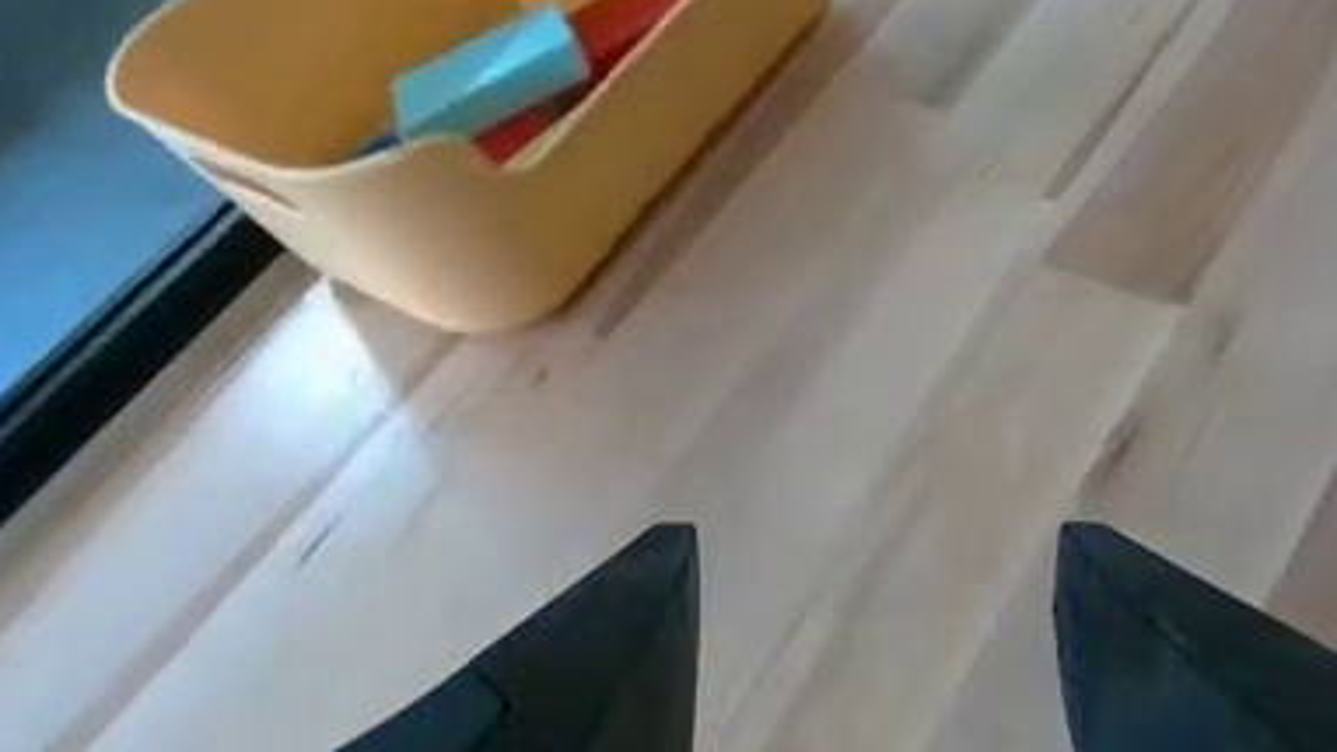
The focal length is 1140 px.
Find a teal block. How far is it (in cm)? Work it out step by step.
Pixel: (523, 61)
Edges: (397, 127), (575, 38)
Size in pixels = sqrt((575 - 397)^2 + (127 - 38)^2) = 199 px
Physical size ≈ 6.1 cm
Depth = focal length * physical size / size in pixels = 1140 * 6.1 / 199 = 34.9 cm
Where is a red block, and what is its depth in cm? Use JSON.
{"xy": [610, 19], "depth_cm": 37.7}
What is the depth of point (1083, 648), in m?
0.10
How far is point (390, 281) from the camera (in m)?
0.30
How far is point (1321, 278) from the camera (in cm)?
25.8
